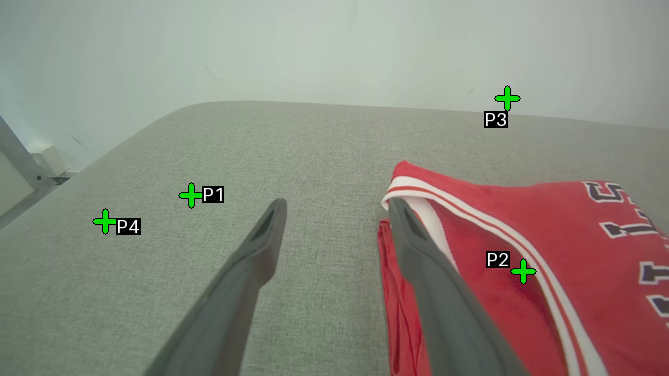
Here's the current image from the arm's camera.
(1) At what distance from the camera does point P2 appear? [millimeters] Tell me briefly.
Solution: I'd estimate 139mm.
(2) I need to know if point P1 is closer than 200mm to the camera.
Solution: No
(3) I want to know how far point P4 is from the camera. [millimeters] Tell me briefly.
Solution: 216mm or so.
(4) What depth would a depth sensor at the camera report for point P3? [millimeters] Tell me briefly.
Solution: Roughly 564mm.
